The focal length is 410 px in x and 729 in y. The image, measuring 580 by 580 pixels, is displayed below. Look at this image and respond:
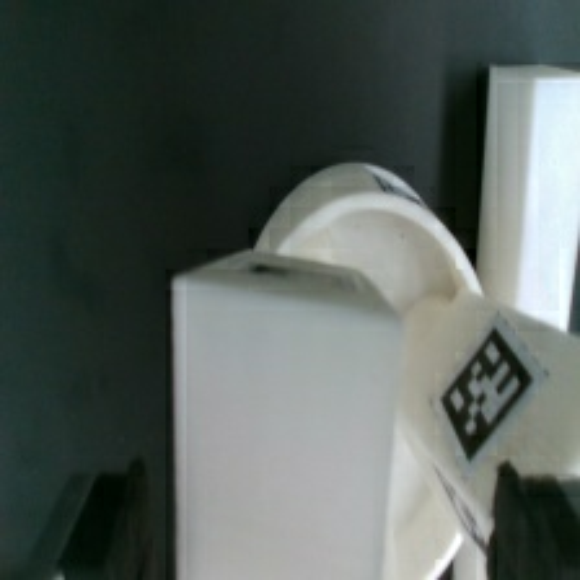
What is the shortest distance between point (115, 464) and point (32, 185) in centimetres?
7.4

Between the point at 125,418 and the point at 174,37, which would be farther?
the point at 125,418

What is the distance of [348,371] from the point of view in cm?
5.9

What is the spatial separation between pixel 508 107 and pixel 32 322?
0.624 feet

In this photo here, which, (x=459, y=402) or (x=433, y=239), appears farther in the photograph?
(x=433, y=239)

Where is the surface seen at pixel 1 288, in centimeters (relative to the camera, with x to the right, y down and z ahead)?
(-11.8, 0.1, 16.5)

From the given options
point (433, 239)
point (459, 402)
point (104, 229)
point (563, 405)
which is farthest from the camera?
point (104, 229)

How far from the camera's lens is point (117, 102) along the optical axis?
6.05 inches

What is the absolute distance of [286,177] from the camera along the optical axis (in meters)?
0.16

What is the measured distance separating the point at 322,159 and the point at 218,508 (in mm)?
111

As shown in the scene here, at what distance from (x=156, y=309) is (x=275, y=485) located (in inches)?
4.76

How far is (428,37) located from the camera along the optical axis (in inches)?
6.10

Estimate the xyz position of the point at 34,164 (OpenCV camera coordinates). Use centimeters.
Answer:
(-9.9, -2.6, 15.6)

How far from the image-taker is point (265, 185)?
16.2 centimetres

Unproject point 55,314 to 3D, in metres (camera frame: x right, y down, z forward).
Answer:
(-0.098, 0.007, 0.168)

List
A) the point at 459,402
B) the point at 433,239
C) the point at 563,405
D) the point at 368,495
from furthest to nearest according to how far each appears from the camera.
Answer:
the point at 433,239 → the point at 459,402 → the point at 563,405 → the point at 368,495

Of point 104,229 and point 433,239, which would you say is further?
point 104,229

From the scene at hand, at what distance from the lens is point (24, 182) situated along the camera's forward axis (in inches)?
6.21

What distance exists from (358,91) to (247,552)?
0.387ft

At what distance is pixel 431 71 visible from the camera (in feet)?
0.52

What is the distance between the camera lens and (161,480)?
18.6cm

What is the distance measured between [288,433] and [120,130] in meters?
0.12

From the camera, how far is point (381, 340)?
5.8 centimetres
